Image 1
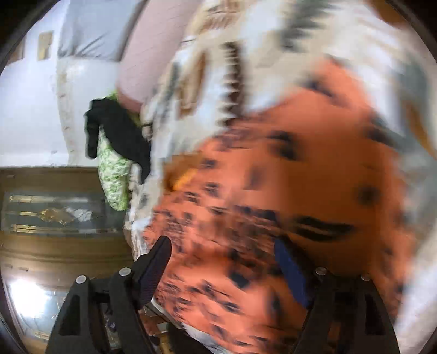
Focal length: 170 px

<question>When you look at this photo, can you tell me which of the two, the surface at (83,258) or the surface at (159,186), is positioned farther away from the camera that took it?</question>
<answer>The surface at (83,258).</answer>
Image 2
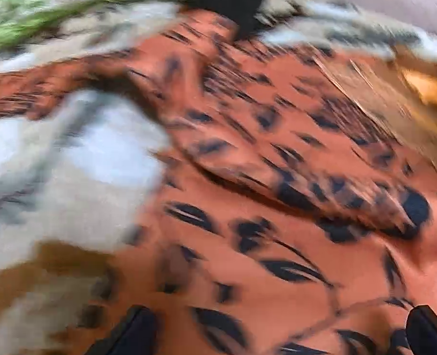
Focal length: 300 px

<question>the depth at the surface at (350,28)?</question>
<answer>40.0 cm.</answer>
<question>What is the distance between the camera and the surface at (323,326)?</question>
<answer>11.2 cm.</answer>
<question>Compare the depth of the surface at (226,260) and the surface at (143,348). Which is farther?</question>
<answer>The surface at (226,260).</answer>
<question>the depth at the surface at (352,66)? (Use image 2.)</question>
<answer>29.4 cm.</answer>
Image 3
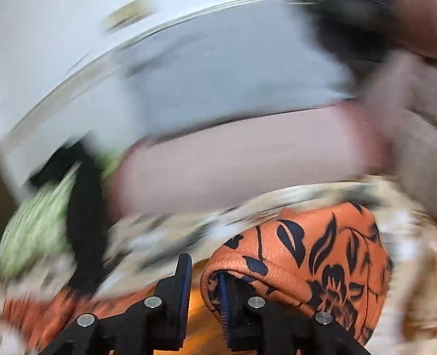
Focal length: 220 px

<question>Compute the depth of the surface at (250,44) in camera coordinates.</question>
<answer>54.9 cm.</answer>
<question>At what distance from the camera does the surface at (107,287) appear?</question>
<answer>36.5 cm.</answer>
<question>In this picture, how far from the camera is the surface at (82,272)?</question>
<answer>41.2 cm.</answer>
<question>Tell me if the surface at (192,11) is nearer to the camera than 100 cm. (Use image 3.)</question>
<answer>Yep.</answer>
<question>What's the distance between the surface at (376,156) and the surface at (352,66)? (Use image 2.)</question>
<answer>15.3 cm.</answer>
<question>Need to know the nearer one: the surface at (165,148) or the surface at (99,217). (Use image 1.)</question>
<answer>The surface at (165,148).</answer>
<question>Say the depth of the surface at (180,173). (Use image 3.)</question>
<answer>55.3 cm.</answer>
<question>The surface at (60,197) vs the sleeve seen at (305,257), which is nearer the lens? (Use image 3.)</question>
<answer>The sleeve seen at (305,257).</answer>
